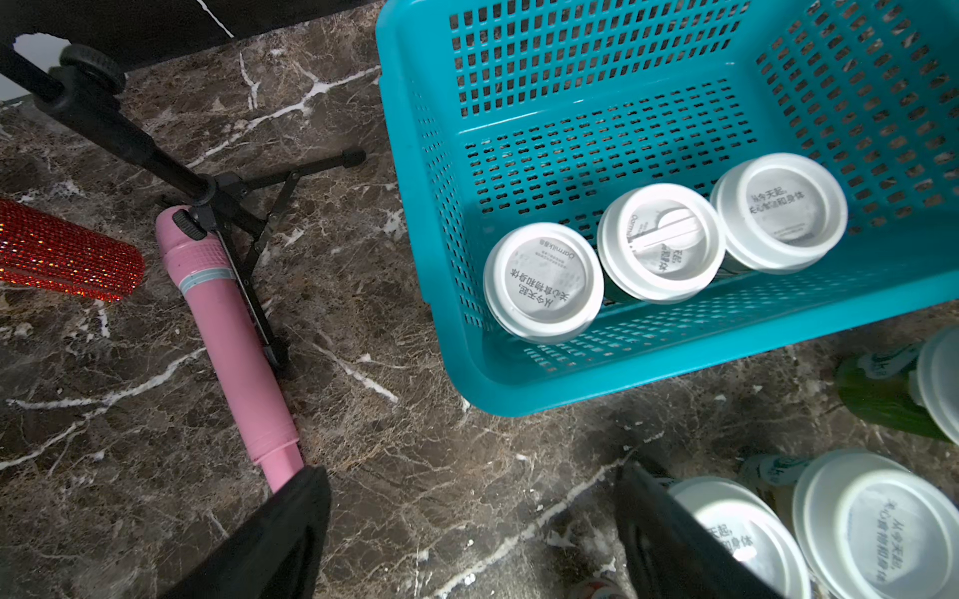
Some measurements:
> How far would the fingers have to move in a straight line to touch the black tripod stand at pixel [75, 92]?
Roughly 229 millimeters.
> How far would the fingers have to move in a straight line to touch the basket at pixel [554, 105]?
Roughly 314 millimeters.
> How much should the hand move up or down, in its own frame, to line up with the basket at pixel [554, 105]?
92 millimeters up.
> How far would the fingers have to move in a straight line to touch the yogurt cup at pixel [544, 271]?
Roughly 137 millimeters.
